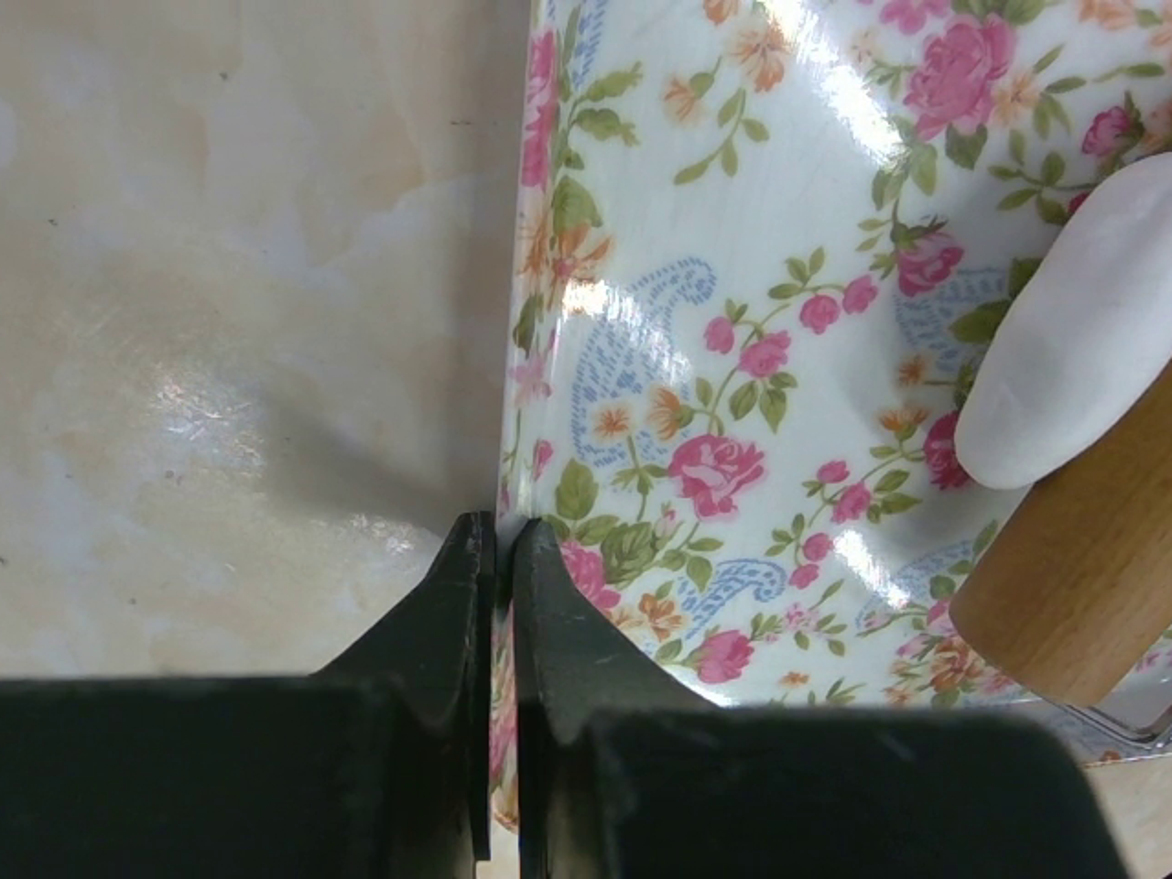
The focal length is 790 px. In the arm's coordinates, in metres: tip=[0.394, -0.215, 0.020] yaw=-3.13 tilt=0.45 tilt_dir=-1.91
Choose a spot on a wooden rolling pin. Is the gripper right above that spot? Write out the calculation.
Wooden rolling pin: pixel (1132, 522)
Going straight down, the gripper lands at: (501, 537)
Error right in the image ≈ 0.104 m
Error up in the image ≈ 0.012 m
Image right, in the arm's axes = (cos(yaw), sin(yaw)) = (cos(-3.13), sin(-3.13)) = (-1.000, -0.012)
Image up, in the arm's axes = (-sin(yaw), cos(yaw)) = (0.012, -1.000)
Move = error right × image right + error up × image up = 0.104 × (-1.000, -0.012) + 0.012 × (0.012, -1.000) = (-0.104, -0.013) m
Goal = tip + move = (0.394, -0.215) + (-0.104, -0.013) = (0.290, -0.228) m
Distance to move = √((-0.104)² + (-0.013)²) = 0.105 m
Lined up (within 0.02 m)? 0.105 ≥ 0.02, so no
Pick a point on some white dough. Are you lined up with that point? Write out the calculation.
White dough: pixel (1149, 246)
Going straight down, the gripper lands at: (501, 537)
Error right in the image ≈ 0.098 m
Error up in the image ≈ 0.057 m
Image right, in the arm's axes = (cos(yaw), sin(yaw)) = (cos(-3.13), sin(-3.13)) = (-1.000, -0.012)
Image up, in the arm's axes = (-sin(yaw), cos(yaw)) = (0.012, -1.000)
Move = error right × image right + error up × image up = 0.098 × (-1.000, -0.012) + 0.057 × (0.012, -1.000) = (-0.097, -0.058) m
Goal = tip + move = (0.394, -0.215) + (-0.097, -0.058) = (0.297, -0.273) m
Distance to move = √((-0.097)² + (-0.058)²) = 0.113 m
Lined up (within 0.02 m)? 0.113 ≥ 0.02, so no
